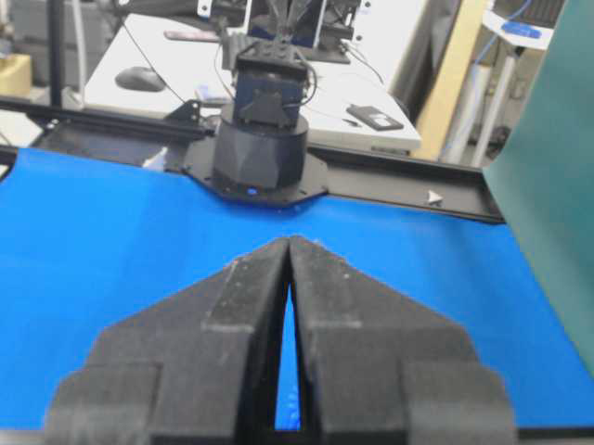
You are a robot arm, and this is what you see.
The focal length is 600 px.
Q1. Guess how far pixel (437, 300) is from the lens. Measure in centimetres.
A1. 65.9 centimetres.

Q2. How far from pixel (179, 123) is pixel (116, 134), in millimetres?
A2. 108 millimetres.

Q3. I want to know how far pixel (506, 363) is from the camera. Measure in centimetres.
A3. 58.5 centimetres.

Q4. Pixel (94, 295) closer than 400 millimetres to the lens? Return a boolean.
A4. False

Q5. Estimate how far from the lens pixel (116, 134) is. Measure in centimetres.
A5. 91.8 centimetres.

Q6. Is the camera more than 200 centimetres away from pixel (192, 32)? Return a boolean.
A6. False

